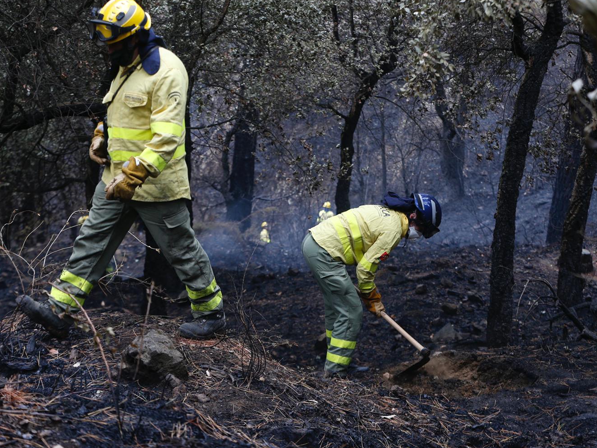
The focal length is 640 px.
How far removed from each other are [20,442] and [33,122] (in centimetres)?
469

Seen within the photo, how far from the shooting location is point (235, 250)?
41.0ft

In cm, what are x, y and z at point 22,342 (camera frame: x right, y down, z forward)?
(-168, 72, 395)

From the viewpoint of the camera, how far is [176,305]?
30.4 ft

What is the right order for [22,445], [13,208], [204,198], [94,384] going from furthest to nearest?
[204,198] > [13,208] > [94,384] > [22,445]

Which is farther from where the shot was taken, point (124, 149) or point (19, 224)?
point (19, 224)

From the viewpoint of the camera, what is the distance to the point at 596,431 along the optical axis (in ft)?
12.9

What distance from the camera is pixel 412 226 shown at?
535 cm

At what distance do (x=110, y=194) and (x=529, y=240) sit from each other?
12213 mm

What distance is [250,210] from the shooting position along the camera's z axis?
14.6 meters

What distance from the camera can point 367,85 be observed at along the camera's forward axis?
8704 mm

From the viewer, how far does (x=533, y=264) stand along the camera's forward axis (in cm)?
1040

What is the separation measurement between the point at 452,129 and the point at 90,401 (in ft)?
27.6

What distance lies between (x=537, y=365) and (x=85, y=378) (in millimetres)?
3798

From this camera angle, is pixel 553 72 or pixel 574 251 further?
pixel 553 72

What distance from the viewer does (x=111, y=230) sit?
4.25m

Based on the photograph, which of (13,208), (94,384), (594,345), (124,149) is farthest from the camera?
(13,208)

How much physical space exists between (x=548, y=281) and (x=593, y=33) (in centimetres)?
850

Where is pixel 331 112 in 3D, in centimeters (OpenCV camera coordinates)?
(51, -173, 993)

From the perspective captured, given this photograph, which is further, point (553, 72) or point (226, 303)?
point (553, 72)

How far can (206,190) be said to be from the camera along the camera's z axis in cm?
1894

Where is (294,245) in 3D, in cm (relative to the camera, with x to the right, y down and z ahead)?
(-9, 47, 1408)

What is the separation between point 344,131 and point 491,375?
16.5ft
